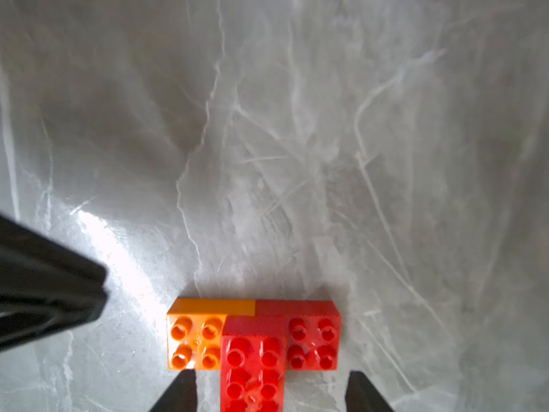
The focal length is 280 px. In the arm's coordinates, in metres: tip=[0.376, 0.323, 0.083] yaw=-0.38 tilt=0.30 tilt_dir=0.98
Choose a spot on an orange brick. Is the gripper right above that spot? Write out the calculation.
Orange brick: pixel (196, 317)
Spot straight below the gripper: (267, 309)
Gap right in the image ≈ -0.039 m
Gap up in the image ≈ -0.005 m
Image right, in the arm's axes = (cos(yaw), sin(yaw)) = (cos(-0.38), sin(-0.38)) = (0.929, -0.371)
Image up, in the arm's axes = (-sin(yaw), cos(yaw)) = (0.371, 0.929)
Move = gap right × image right + gap up × image up = -0.039 × (0.929, -0.371) + (-0.005) × (0.371, 0.929) = (-0.038, 0.010) m
Target = tip + move = (0.376, 0.323) + (-0.038, 0.010) = (0.338, 0.333) m
Distance to move = √((-0.038)² + 0.010²) = 0.039 m
Lined up (within 0.02 m)? 0.039 ≥ 0.02, so no
